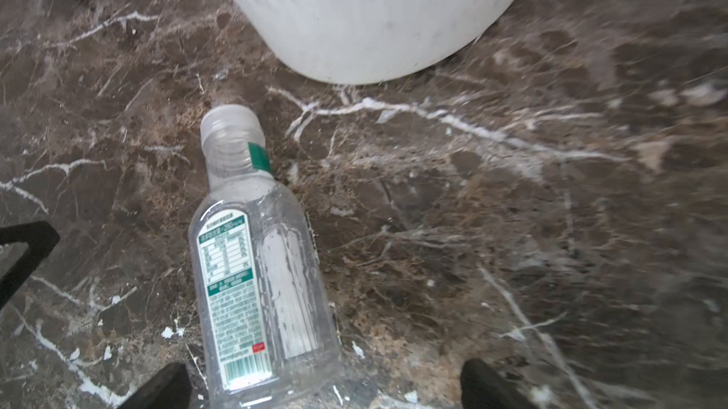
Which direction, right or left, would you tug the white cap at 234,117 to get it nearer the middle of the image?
right
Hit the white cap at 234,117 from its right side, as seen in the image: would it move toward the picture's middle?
no
